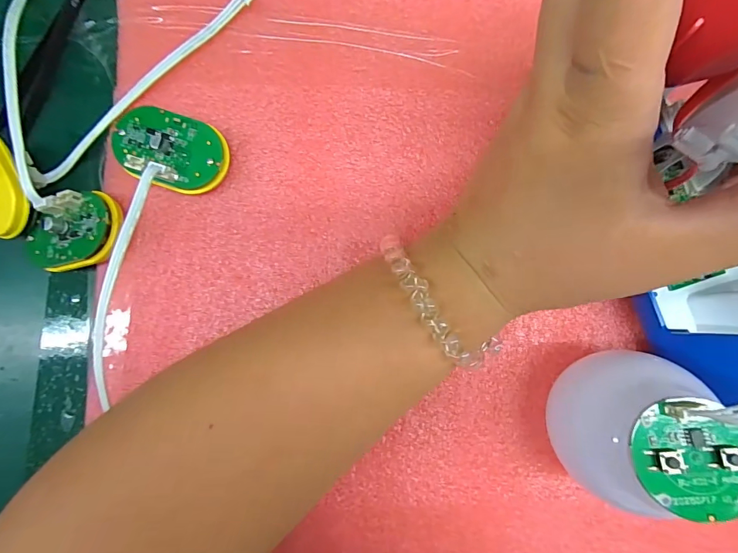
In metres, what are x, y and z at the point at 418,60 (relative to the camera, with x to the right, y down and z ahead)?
(0.026, -0.114, 0.197)

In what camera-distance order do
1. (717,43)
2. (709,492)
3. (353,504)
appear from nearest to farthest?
1. (717,43)
2. (709,492)
3. (353,504)

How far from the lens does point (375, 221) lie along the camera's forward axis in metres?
0.190

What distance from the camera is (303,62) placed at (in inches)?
7.68

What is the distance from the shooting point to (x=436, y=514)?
0.596ft

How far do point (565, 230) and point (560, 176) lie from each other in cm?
1.6

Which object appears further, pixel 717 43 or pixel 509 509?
pixel 509 509

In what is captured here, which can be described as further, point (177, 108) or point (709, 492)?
point (177, 108)

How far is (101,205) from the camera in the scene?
0.174m

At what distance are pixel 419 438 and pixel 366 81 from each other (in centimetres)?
18.2

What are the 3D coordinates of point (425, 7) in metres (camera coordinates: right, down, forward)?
(0.030, -0.143, 0.199)

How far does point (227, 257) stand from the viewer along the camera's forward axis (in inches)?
7.31

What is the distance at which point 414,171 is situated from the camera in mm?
193

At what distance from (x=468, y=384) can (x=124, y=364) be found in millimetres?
168

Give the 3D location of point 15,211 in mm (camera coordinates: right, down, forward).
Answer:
(-165, -30, 172)

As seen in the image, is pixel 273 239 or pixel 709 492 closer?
pixel 709 492

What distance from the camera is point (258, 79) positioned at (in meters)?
0.193

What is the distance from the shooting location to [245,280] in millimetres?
186

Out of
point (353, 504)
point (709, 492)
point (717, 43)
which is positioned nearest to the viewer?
point (717, 43)

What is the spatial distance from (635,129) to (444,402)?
13.6cm

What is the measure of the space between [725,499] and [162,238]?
235mm

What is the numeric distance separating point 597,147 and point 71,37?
0.258 metres

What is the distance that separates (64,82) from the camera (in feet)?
0.648
